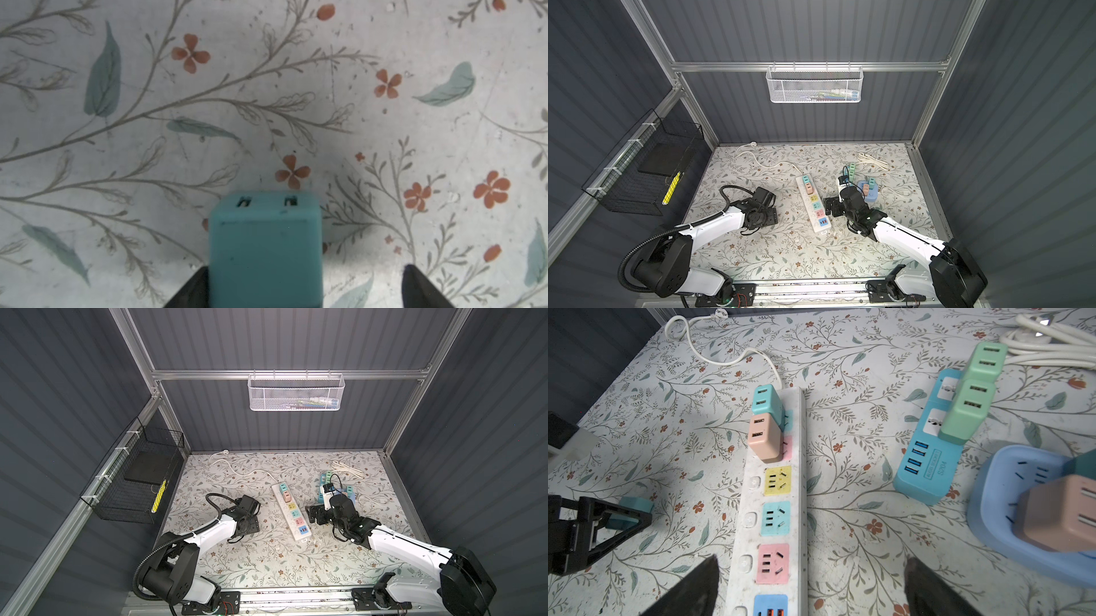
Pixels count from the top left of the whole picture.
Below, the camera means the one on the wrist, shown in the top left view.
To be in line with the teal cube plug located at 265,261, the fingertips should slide 13 millimetres to the left.
